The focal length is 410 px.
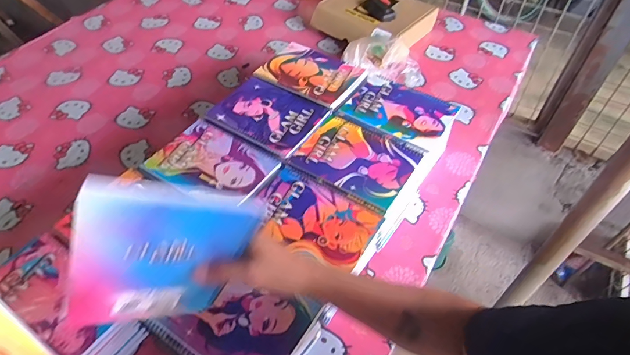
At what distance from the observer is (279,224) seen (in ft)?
2.084

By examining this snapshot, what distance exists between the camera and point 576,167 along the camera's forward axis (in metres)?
1.532

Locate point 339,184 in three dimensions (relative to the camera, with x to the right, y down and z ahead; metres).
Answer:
(0.041, 0.012, 0.691)

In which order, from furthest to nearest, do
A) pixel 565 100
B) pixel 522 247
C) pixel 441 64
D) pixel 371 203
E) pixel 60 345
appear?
1. pixel 522 247
2. pixel 565 100
3. pixel 441 64
4. pixel 371 203
5. pixel 60 345

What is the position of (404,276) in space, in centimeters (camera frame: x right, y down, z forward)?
(15.5, 17.1, 70.3)

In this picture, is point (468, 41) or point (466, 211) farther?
point (466, 211)

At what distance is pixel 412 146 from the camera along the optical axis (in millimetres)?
755

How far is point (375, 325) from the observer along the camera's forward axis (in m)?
0.458

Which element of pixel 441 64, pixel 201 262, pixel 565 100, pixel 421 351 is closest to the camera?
pixel 201 262

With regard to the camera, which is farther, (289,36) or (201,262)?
(289,36)

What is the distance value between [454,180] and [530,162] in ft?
2.860

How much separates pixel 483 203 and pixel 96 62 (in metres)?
1.536

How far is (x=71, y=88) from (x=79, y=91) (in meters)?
0.033

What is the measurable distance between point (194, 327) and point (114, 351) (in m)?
0.140

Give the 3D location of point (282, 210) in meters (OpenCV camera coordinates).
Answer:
(-0.053, 0.054, 0.653)

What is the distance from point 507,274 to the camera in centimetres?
170.1

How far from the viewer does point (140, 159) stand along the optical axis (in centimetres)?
87.1

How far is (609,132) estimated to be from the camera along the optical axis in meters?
1.501

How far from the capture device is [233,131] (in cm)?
76.6

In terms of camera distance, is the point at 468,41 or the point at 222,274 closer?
the point at 222,274

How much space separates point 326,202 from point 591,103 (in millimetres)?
1232

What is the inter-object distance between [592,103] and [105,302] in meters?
1.581

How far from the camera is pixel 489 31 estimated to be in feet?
4.165
